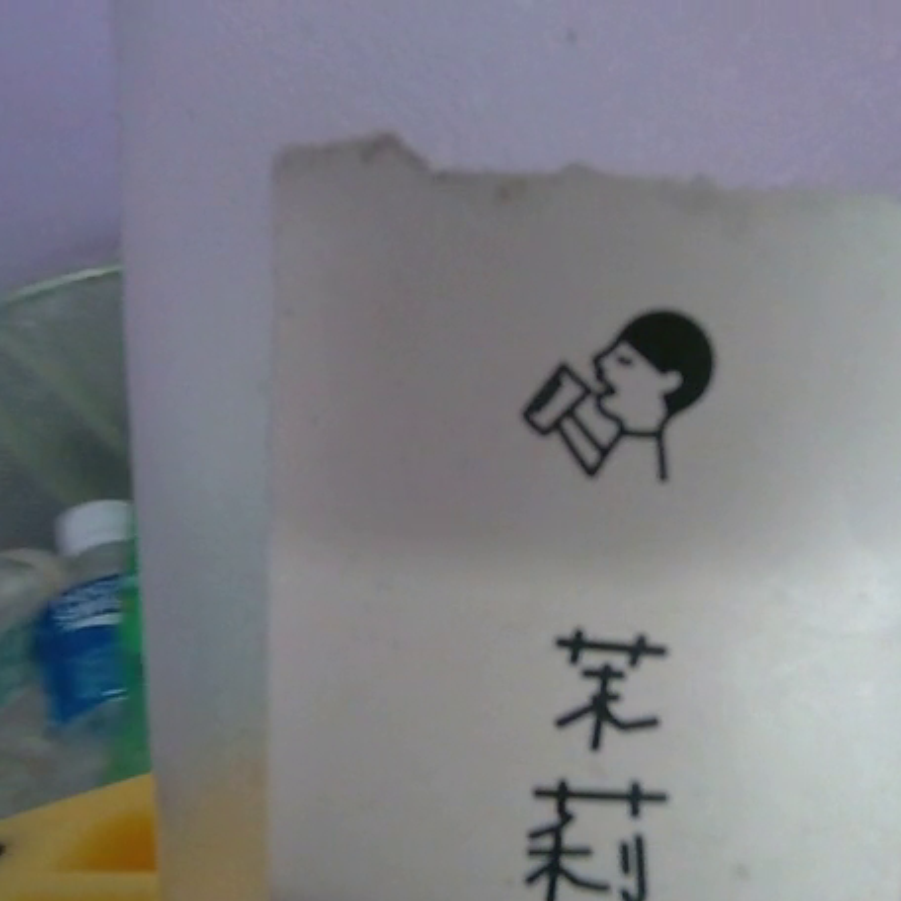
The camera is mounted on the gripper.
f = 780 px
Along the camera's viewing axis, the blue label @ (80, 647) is 27.4 cm out.
